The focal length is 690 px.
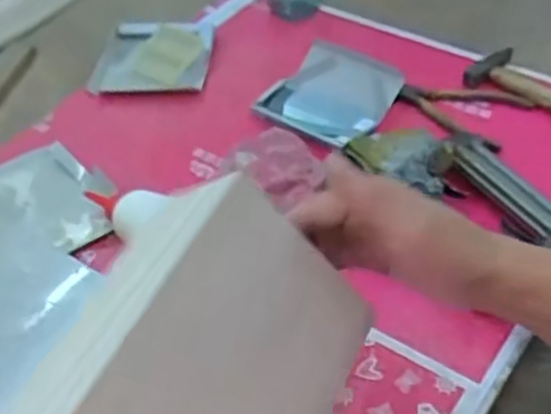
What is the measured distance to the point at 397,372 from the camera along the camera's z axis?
20.55 inches

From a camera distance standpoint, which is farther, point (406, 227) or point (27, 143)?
point (27, 143)

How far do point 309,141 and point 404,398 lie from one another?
0.998 ft

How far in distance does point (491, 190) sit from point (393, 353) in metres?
0.191

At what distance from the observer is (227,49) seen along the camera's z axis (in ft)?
2.877

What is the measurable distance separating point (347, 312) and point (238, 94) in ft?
1.624

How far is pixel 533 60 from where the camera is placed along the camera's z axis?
79.6 cm

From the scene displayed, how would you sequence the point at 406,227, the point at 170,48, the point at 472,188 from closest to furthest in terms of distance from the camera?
the point at 406,227
the point at 472,188
the point at 170,48

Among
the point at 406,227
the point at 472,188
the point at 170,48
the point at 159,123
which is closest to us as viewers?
the point at 406,227

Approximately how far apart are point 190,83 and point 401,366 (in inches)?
18.37

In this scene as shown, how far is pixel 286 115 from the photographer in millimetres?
758

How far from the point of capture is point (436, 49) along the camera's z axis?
0.864 m

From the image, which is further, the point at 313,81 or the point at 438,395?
the point at 313,81

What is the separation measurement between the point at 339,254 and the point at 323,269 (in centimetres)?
8.9

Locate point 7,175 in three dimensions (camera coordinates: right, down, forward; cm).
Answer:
(-27.8, -3.3, 71.8)

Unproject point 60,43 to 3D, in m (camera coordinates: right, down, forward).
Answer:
(-0.270, -0.206, 0.882)

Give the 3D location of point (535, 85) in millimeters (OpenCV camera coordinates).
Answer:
(287, -133, 765)

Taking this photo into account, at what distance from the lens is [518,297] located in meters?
0.380

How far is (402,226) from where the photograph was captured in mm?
363

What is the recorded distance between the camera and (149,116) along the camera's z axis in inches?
29.20

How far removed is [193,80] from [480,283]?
0.550 meters

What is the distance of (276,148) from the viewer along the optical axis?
697 millimetres

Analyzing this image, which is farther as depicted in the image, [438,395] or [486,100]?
[486,100]
